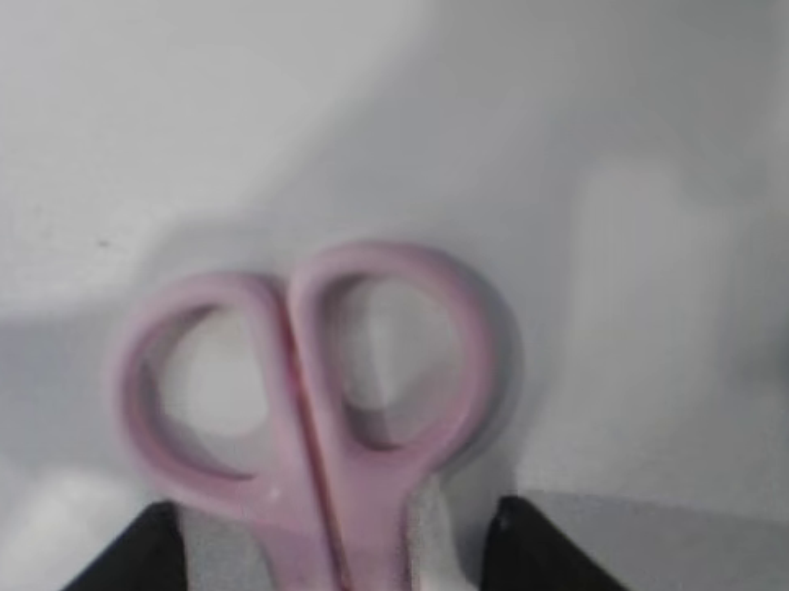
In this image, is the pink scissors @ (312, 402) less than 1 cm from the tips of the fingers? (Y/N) N
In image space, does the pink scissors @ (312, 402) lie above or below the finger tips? above
